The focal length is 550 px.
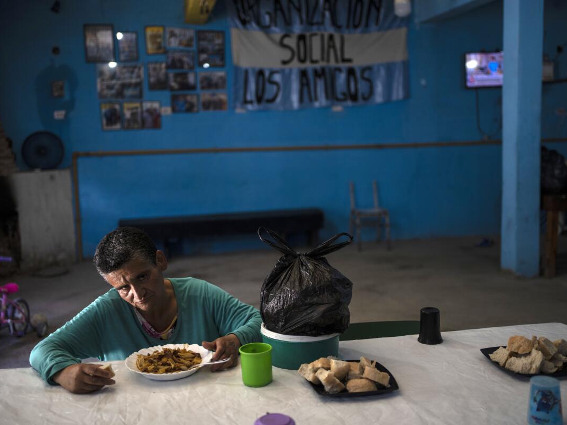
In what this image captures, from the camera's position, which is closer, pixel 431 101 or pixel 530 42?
pixel 530 42

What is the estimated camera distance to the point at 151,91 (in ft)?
21.2

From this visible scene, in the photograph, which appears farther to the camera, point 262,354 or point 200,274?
point 200,274

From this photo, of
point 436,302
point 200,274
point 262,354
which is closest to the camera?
point 262,354

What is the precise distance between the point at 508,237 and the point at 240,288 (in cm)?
264

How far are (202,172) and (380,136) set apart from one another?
2.35 metres

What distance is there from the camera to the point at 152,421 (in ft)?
4.33

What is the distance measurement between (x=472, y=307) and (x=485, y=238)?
2.71 metres

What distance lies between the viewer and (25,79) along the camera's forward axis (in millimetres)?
6215

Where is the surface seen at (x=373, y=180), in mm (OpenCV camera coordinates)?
(1175, -421, 7134)

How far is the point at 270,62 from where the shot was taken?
6.74m

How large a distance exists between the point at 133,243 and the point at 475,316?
10.2 feet

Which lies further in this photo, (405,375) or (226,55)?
(226,55)

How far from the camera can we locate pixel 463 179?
732 cm

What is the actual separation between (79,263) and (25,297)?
1.45 meters

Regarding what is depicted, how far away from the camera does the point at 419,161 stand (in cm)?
722

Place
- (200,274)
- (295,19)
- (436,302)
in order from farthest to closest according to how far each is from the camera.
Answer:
(295,19), (200,274), (436,302)

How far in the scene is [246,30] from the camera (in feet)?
21.7

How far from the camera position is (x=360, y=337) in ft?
6.60

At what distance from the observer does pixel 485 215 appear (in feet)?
24.3

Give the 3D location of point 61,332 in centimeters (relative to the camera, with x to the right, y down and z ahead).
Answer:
(-69, 37, 170)

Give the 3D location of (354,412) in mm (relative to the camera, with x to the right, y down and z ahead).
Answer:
(172, 484, 1319)

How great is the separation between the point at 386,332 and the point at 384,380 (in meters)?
0.65
